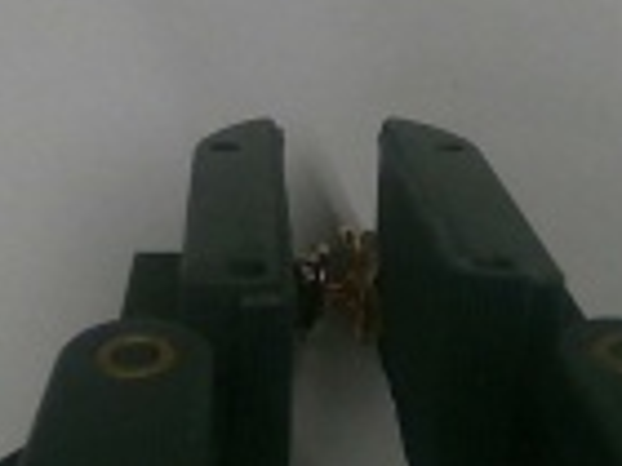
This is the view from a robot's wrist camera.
Which object, the point at (490, 446) or the point at (526, 170), has more distance to the camera?
The point at (526, 170).
Which object, the point at (508, 33) or the point at (339, 352), has more distance to the camera?
The point at (508, 33).
Which object, the point at (6, 161) or the point at (402, 370), has more distance to the camera?
The point at (6, 161).
How far do you reckon the point at (339, 352) is from the point at (508, 33)? (Unit: inches)
About 2.0 in.
